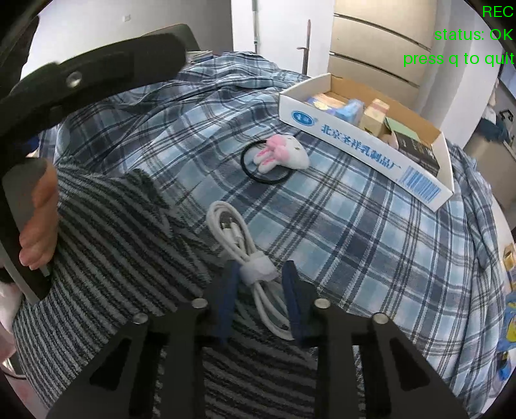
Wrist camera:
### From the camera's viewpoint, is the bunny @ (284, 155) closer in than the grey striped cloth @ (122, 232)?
no

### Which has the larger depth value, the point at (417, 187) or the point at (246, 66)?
point at (246, 66)

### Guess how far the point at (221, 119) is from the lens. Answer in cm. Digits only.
25.2

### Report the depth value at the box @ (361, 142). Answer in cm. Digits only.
18.7

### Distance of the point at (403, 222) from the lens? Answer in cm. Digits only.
16.3

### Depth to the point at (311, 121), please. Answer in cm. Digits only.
21.2

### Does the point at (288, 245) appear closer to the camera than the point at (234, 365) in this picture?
no

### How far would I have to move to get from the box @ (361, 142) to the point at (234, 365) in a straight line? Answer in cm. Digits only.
23.0

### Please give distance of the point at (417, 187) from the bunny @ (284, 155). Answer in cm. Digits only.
15.9

